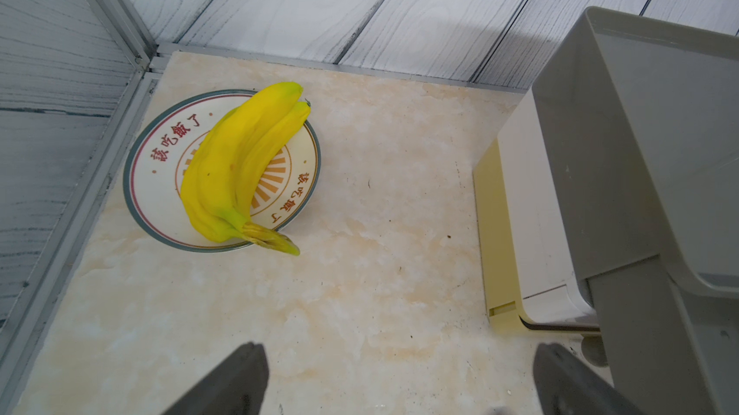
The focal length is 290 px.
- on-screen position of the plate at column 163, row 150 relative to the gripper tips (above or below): Above.
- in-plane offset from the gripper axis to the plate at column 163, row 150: Left: 0.258 m, down: 0.026 m.
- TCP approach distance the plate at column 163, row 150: 0.248 m.
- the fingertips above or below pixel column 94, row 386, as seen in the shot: Above.
